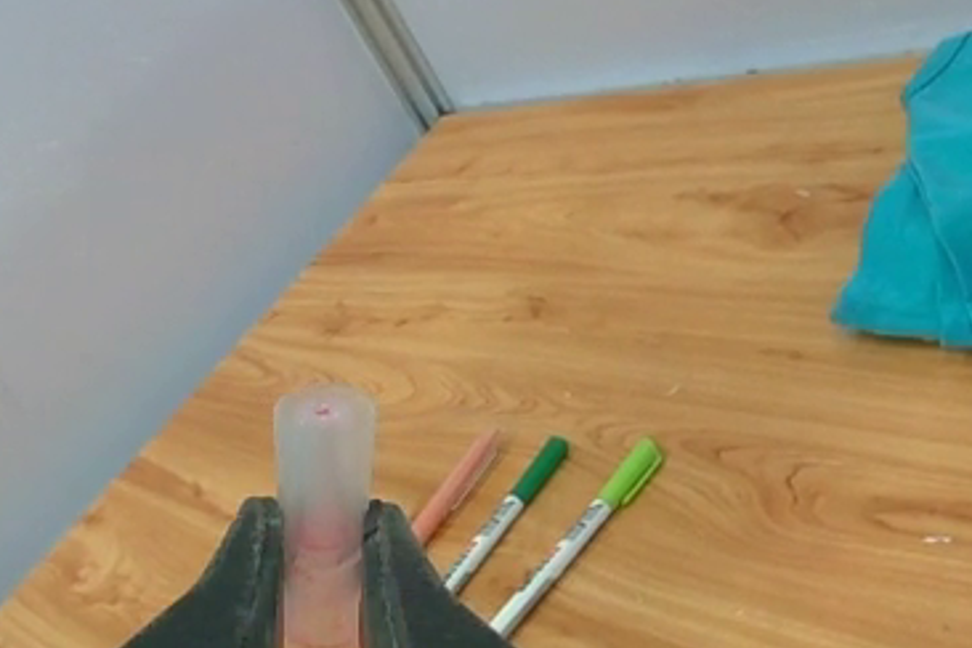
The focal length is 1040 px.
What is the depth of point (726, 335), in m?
0.555
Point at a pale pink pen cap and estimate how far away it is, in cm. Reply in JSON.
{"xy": [327, 420], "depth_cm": 13.4}
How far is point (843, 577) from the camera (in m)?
0.415
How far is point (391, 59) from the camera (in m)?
0.993
